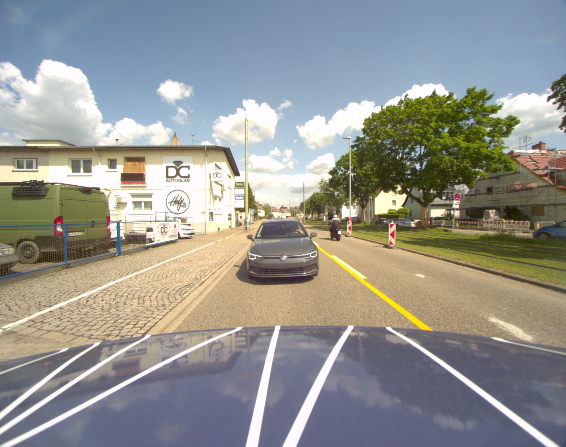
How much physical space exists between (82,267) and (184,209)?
1128 centimetres

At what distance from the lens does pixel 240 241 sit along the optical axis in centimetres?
1460

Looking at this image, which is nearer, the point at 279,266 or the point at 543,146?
the point at 279,266

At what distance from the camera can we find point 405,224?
2737cm

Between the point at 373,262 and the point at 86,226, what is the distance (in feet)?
33.3

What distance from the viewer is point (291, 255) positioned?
16.3 feet

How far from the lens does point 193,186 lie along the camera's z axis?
17612mm

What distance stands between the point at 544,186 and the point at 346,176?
22.4m

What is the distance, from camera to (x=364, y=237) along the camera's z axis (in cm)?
1690

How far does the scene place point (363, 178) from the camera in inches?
1453

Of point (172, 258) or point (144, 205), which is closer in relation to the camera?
point (172, 258)

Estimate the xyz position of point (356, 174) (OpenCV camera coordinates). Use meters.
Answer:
(12.94, -8.66, 38.29)

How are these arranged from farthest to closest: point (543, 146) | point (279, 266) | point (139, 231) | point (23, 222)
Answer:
1. point (543, 146)
2. point (139, 231)
3. point (23, 222)
4. point (279, 266)

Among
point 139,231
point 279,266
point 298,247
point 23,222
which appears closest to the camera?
point 279,266

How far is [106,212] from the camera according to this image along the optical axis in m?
8.33

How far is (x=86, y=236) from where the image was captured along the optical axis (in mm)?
7448

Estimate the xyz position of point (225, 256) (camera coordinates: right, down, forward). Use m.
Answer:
(-2.40, 1.37, 8.86)

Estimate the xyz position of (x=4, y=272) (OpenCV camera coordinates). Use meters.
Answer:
(-6.60, 1.15, 4.97)

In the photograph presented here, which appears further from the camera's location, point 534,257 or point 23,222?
point 534,257

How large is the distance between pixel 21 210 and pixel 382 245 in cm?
1469

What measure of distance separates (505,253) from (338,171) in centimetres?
3447

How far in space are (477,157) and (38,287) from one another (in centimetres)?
2713

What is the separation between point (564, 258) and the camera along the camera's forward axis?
28.9 ft
